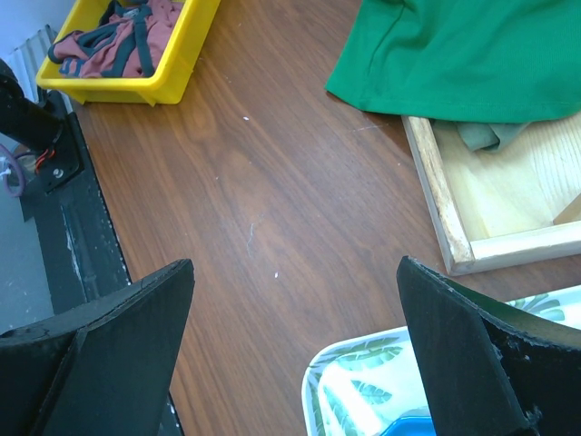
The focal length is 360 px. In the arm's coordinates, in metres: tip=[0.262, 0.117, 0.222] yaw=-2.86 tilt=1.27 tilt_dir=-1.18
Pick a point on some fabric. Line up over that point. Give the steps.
Fabric: pixel (481, 61)
Where the gripper would land: (364, 321)
Offset right in the image: about 0.125 m
Offset up in the image: about 0.206 m
Image right, in the arm's axes = (cos(yaw), sin(yaw)) = (cos(-2.86), sin(-2.86)) = (-0.961, -0.278)
Image up, in the arm's axes = (-sin(yaw), cos(yaw)) = (0.278, -0.961)
Move = offset right * image right + offset up * image up = 0.125 * (-0.961, -0.278) + 0.206 * (0.278, -0.961) = (-0.063, -0.233) m
Target = tip + move = (0.262, 0.117) + (-0.063, -0.233) = (0.199, -0.116) m
Distance to move = sqrt((-0.063)^2 + (-0.233)^2) = 0.241 m
Lined up before moving (within 0.02 m)? 0.241 >= 0.02, so no
